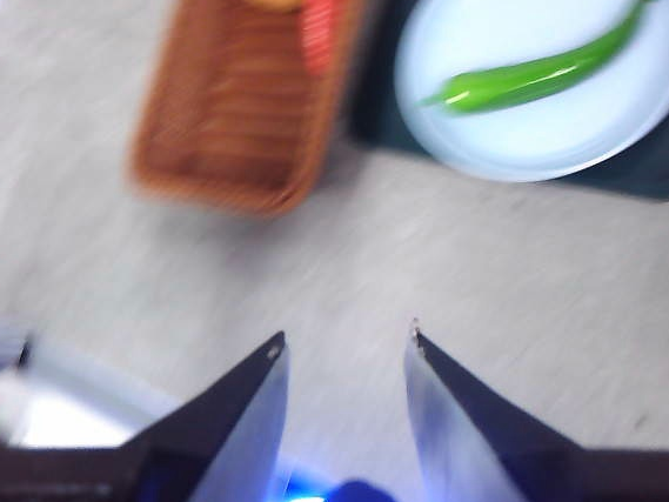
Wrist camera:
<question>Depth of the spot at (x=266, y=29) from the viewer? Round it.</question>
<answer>0.51 m.</answer>
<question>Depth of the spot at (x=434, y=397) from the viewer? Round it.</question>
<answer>0.10 m.</answer>
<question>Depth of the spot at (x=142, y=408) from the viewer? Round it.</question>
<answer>0.50 m.</answer>
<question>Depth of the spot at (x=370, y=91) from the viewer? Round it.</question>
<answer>0.46 m.</answer>
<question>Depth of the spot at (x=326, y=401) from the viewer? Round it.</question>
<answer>0.42 m.</answer>
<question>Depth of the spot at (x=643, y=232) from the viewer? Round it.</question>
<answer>0.35 m.</answer>
